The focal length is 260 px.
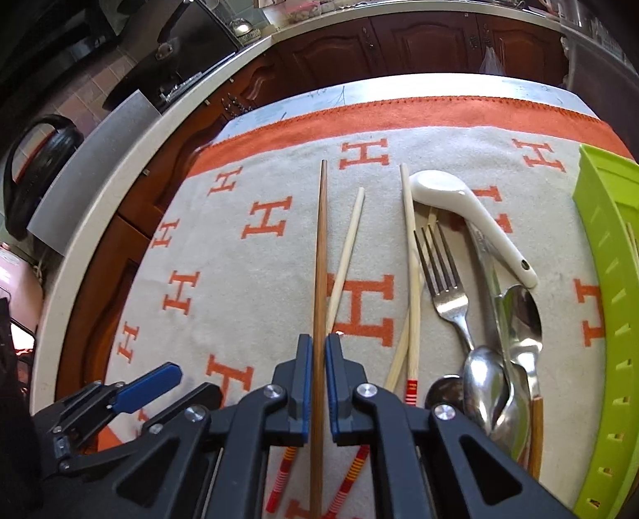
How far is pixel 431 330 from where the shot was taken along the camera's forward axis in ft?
0.421

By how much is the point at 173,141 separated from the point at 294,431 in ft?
1.733

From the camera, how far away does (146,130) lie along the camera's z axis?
0.380m

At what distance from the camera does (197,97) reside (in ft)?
1.389

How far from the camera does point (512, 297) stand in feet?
0.354

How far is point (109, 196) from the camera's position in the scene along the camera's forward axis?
0.939 feet

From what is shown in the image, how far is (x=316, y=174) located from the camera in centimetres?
23.0

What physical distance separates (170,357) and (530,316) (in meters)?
0.272

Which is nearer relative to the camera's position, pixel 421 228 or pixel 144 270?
pixel 421 228

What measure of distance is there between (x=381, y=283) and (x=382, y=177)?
0.096 m

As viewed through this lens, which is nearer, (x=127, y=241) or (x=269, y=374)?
(x=269, y=374)

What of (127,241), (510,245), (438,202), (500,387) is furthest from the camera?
(127,241)

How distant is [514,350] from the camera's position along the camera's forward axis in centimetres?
9.6

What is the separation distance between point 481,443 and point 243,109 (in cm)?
75.9

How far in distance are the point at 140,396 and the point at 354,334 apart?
0.150 meters

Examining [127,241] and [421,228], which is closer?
[421,228]

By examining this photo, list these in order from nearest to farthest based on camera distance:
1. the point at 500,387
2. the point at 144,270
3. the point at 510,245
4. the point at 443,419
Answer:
the point at 443,419 → the point at 500,387 → the point at 510,245 → the point at 144,270

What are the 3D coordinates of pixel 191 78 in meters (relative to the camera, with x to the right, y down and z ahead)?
(-0.401, -0.584, 0.577)

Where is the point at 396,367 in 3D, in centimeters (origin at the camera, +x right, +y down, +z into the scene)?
(4.2, 5.8, 12.3)

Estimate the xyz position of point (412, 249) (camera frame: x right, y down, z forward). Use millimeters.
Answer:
(58, -7, 149)

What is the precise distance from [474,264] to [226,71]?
2.260 feet

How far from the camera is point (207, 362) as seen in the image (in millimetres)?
170

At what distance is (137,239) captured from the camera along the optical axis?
35.9 centimetres
